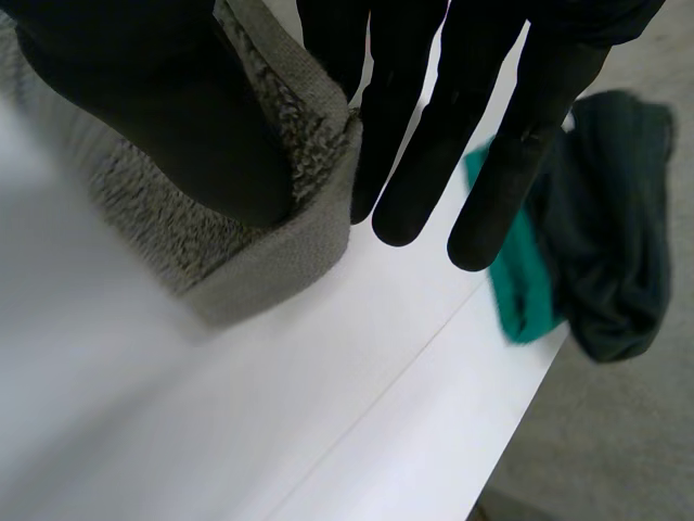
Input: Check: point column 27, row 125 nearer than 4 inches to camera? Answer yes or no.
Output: No
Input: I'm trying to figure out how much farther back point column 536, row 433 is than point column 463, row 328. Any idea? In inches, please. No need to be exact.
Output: 27 inches
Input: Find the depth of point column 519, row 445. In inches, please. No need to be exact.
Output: 43 inches
